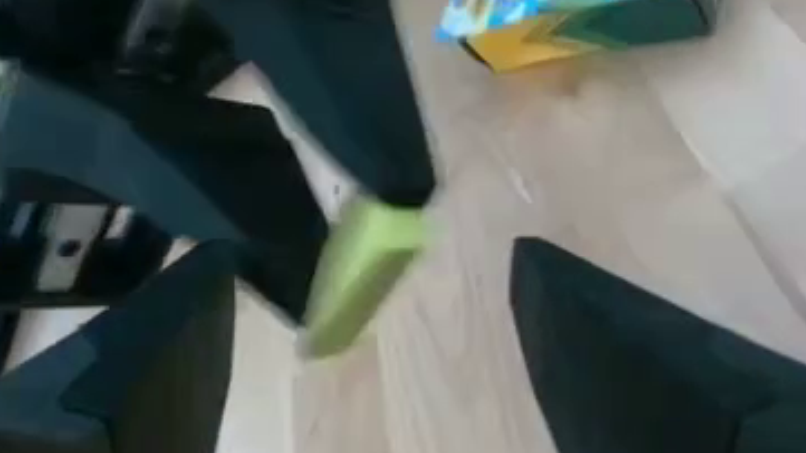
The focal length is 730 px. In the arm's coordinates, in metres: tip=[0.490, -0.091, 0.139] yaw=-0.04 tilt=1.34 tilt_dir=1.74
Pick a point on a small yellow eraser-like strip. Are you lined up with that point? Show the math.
Small yellow eraser-like strip: at (378, 233)
Where the gripper would land, going straight down: (378, 273)
Gap right in the picture ≈ 0.009 m
Gap up in the picture ≈ -0.007 m, after correcting for the viewing angle (in raw pixels, the point is above the landing spot)
Picture right, in the arm's axes = (cos(yaw), sin(yaw)) = (cos(-0.04), sin(-0.04)) = (0.999, -0.040)
Picture up, in the arm's axes = (-sin(yaw), cos(yaw)) = (0.040, 0.999)
Move = gap right · picture right + gap up · picture up = 0.009 · (0.999, -0.040) + (-0.007) · (0.040, 0.999) = (0.009, -0.007) m
Target = tip + move = (0.490, -0.091) + (0.009, -0.007) = (0.499, -0.098) m
Distance to move = √(0.009² + (-0.007)²) = 0.011 m
Lined up (within 0.02 m)? 0.011 < 0.02, so yes
